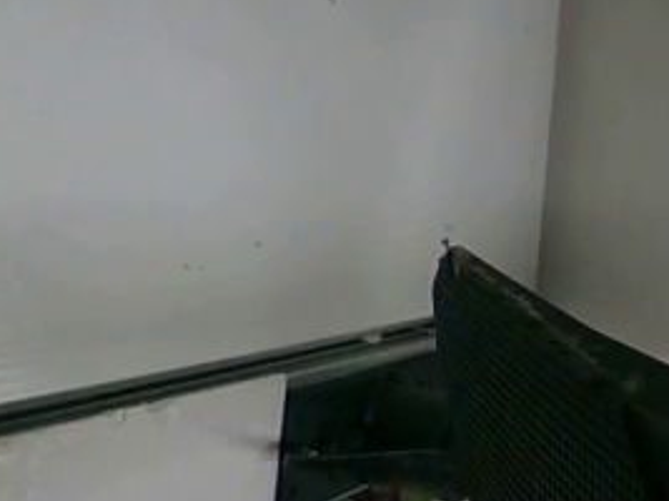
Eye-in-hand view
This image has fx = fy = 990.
Need to know the nearer one: the surface at (28, 139) or the dark rail @ (139, 387).
=> It's the surface at (28, 139).
Quick one: depth of the surface at (124, 457)?
=> About 446 mm.
At what distance from the camera does the surface at (221, 404) appear?
=> The camera is 502 mm from the surface at (221, 404).
what's the real distance the surface at (28, 139) to the dark rail @ (139, 387)
=> 136 mm
From this vantage point, how far off is the surface at (204, 412)?
=> Estimated at 491 mm.
How far does the camera sit from the surface at (16, 254)?
=> I'd say 383 mm.
Depth reading at the surface at (389, 174)?
=> Close to 621 mm.
please estimate depth for the surface at (56, 43)
=> Close to 384 mm.
